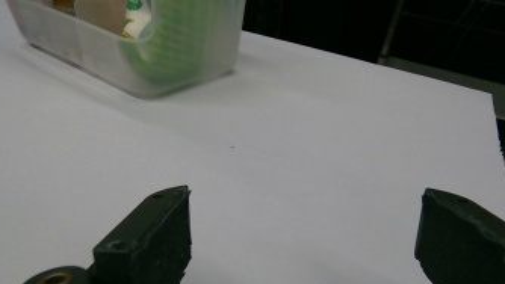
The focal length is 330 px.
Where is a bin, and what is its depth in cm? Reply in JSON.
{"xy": [141, 61], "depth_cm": 25.9}
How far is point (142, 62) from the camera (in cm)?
25.9
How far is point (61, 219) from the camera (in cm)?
16.7
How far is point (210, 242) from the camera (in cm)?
16.5
